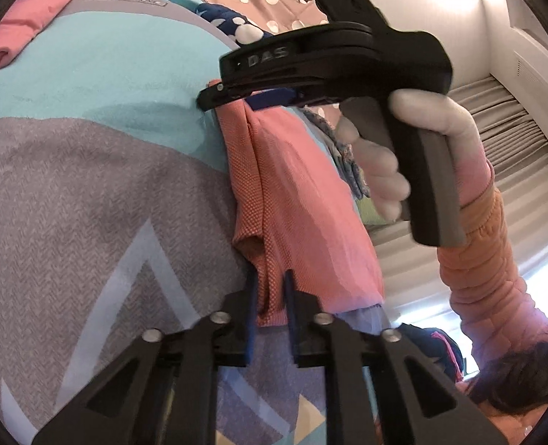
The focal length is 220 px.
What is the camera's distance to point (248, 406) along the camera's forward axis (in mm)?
80

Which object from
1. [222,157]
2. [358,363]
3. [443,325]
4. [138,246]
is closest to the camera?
[358,363]

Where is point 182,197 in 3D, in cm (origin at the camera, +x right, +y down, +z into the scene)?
(-4.7, -1.3, 10.7)

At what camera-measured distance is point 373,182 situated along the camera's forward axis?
0.13 m

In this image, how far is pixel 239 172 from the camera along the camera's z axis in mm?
133

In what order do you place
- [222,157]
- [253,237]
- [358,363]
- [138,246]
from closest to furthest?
[358,363]
[138,246]
[253,237]
[222,157]

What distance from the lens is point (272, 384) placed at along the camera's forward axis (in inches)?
3.86

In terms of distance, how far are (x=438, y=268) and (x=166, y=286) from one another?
155.6 centimetres

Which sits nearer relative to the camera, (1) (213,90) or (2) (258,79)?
(2) (258,79)

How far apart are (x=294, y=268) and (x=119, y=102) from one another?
0.494 feet

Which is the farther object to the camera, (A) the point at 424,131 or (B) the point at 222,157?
(B) the point at 222,157

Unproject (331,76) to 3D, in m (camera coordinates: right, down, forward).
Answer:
(0.028, -0.071, 0.090)

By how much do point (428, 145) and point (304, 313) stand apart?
0.357 feet

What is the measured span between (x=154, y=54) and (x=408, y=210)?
23.4cm

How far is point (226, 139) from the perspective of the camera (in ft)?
0.47

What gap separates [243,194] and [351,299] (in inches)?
5.85

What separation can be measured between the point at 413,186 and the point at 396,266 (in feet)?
4.78

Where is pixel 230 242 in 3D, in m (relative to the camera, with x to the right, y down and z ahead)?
(-0.024, 0.011, 0.121)

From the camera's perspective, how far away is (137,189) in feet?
0.29

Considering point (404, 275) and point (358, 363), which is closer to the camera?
point (358, 363)

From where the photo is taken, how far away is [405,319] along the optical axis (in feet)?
3.87

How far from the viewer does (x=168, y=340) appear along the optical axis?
0.218ft

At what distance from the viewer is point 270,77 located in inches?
3.67
